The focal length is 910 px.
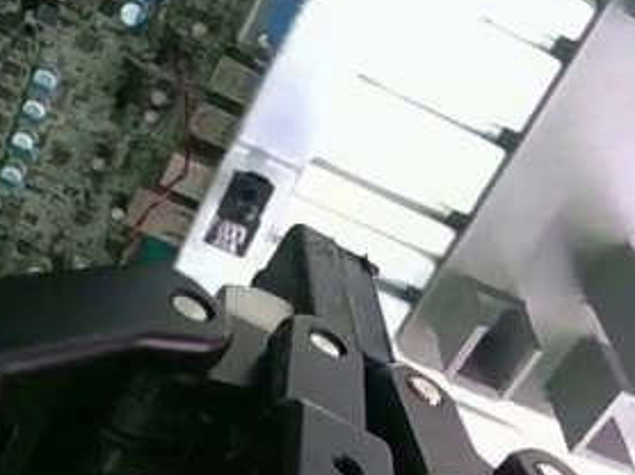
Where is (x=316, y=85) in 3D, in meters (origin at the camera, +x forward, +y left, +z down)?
(0.185, 0.001, -0.030)

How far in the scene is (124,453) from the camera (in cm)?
10.8

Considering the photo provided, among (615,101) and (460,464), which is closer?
(460,464)

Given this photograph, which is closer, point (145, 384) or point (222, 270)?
point (145, 384)

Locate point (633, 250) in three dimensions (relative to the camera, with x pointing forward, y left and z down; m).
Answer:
(0.385, -0.130, 0.006)

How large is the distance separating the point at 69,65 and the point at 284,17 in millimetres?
147

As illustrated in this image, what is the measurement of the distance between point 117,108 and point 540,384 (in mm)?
226

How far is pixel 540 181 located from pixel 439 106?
5.2 cm

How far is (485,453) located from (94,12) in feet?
0.896

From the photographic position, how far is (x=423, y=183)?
0.380 metres

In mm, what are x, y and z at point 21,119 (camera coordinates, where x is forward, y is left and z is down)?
(342, 112, -44)

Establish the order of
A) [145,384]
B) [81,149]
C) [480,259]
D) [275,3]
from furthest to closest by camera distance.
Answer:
[480,259] > [81,149] > [275,3] > [145,384]

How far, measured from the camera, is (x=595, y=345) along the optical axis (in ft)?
1.319

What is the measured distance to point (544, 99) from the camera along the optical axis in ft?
1.191

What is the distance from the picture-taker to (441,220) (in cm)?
38.8

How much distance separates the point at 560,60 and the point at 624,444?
0.565 feet

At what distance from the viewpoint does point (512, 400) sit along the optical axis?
1.386ft

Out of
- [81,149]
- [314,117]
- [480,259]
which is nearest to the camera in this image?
[314,117]

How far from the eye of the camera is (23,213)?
360 mm

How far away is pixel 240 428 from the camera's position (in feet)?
0.374

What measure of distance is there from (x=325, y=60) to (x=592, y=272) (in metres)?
0.245

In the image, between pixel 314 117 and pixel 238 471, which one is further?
pixel 314 117

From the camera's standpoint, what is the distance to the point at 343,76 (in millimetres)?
184
